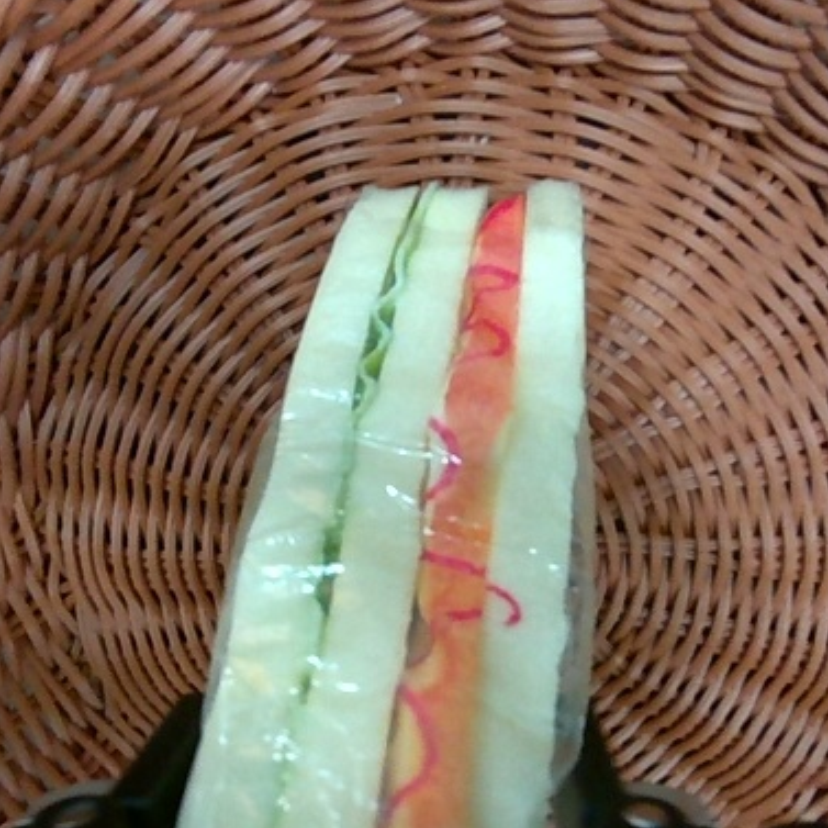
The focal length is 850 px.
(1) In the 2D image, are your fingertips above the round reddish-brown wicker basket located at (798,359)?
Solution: No
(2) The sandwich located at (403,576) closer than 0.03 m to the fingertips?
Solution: No
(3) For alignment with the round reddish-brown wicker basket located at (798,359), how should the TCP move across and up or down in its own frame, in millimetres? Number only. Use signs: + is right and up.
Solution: (90, 69)
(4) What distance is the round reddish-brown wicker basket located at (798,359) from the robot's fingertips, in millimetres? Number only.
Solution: 120
